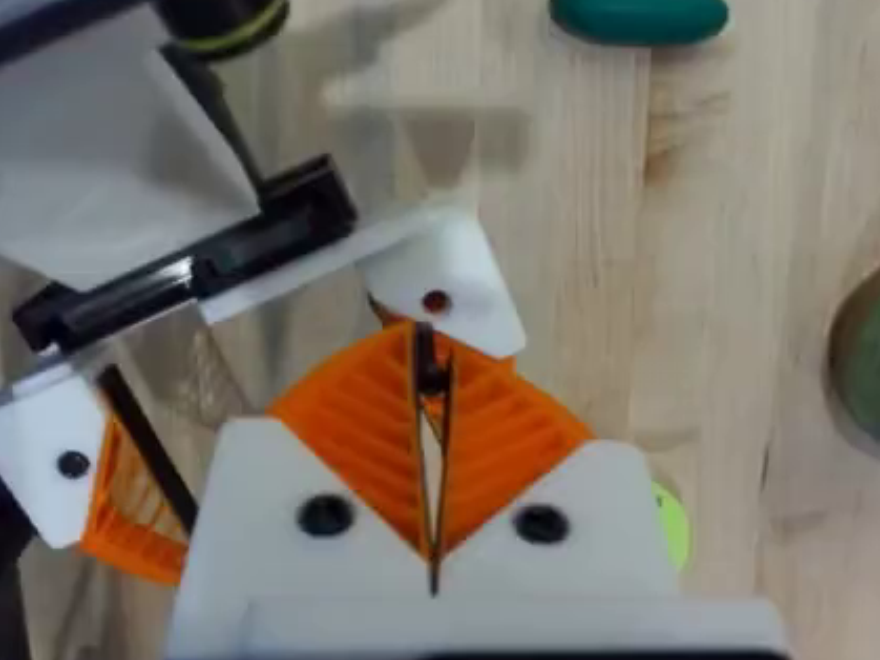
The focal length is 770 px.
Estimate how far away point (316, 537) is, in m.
0.136
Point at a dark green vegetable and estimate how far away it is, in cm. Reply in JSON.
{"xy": [620, 7], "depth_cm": 37.3}
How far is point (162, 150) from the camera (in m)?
0.168
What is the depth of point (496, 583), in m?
0.128
